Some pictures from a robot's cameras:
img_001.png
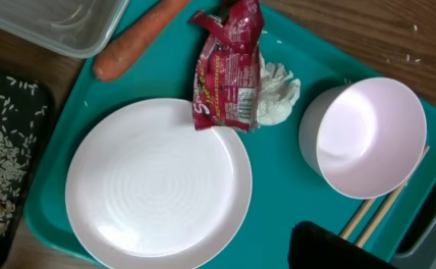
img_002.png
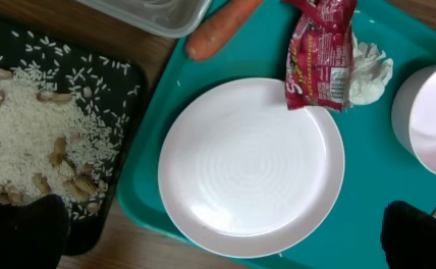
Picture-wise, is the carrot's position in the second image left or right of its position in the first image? Right.
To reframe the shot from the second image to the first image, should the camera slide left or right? Right.
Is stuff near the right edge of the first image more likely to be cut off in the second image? Yes.
